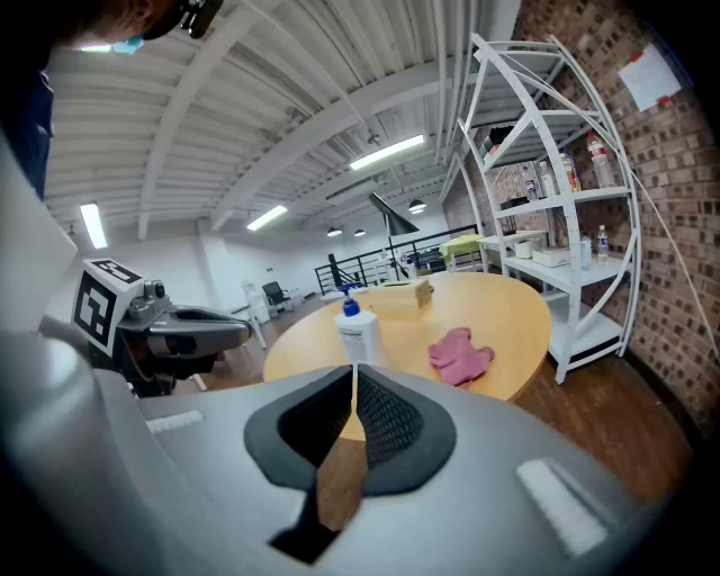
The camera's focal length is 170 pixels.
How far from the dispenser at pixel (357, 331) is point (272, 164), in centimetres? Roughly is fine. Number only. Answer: 290
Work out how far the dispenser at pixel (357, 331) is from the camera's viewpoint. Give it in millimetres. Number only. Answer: 288
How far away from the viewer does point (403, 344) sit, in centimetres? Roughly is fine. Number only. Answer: 40
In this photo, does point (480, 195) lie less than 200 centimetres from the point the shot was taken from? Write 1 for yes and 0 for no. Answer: 0
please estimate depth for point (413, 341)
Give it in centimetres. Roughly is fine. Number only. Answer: 40
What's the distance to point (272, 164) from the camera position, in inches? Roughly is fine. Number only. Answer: 83
